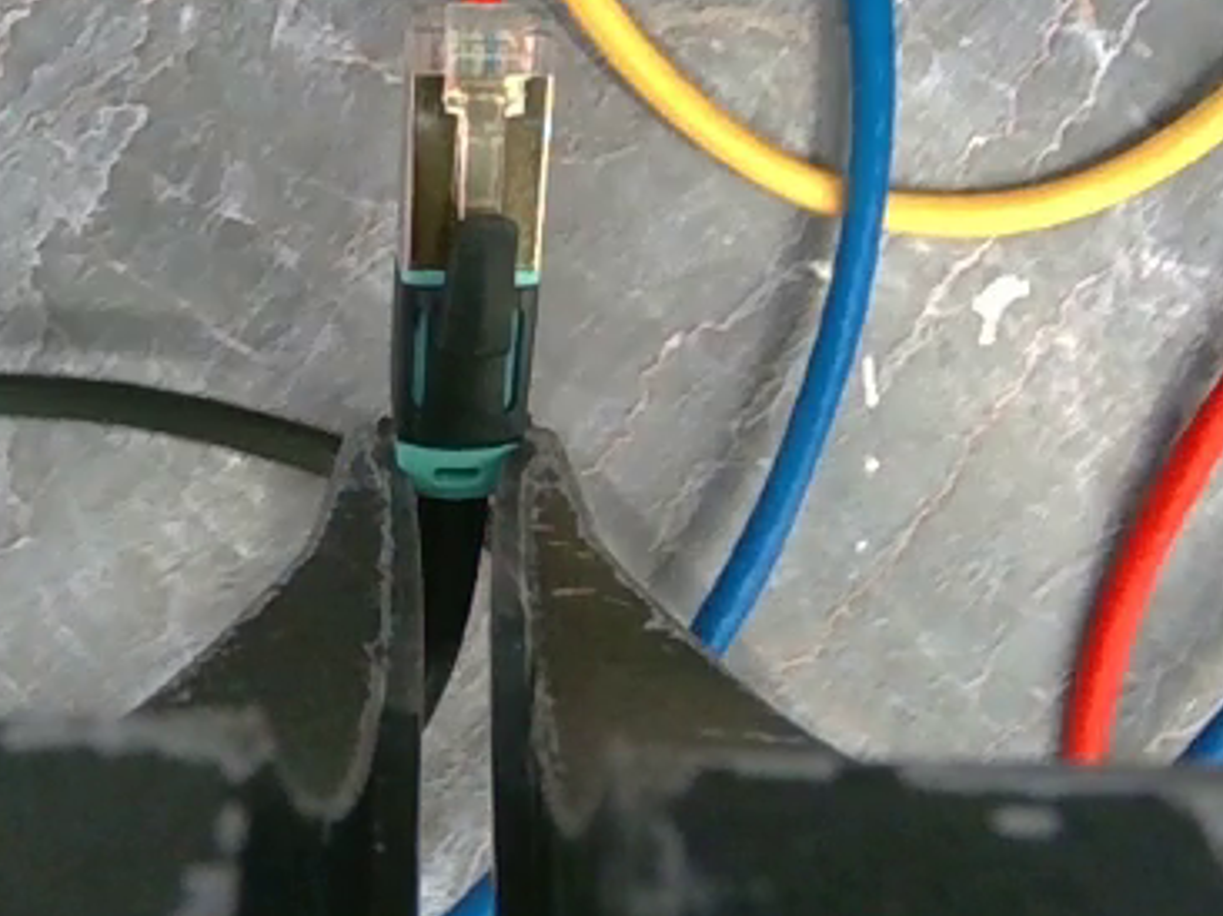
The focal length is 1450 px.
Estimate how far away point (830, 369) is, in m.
0.207
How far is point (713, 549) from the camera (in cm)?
22.2
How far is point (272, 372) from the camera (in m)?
0.212
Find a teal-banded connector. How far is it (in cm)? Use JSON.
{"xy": [476, 152], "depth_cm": 11.8}
